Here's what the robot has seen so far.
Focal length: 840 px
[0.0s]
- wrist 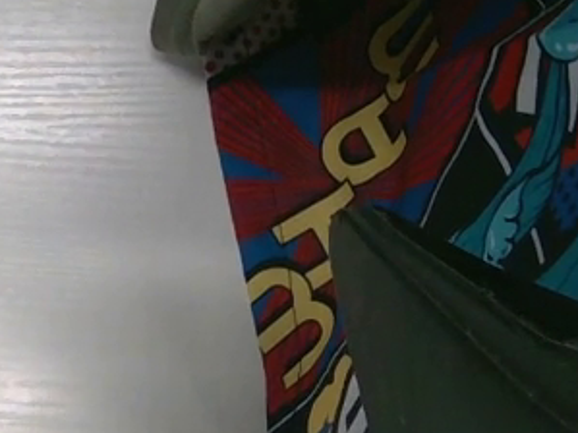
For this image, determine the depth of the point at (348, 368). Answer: 26.3 cm
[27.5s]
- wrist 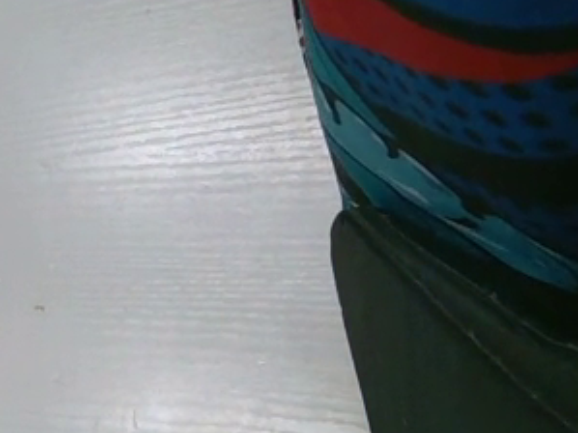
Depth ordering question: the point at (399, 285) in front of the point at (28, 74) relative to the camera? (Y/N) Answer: Y
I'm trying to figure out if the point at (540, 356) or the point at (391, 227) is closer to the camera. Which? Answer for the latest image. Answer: the point at (540, 356)
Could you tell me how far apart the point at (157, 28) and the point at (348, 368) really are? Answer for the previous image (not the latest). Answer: 13.4 cm
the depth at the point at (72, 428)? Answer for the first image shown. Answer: 30.0 cm
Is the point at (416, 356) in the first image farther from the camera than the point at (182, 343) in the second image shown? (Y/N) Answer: N
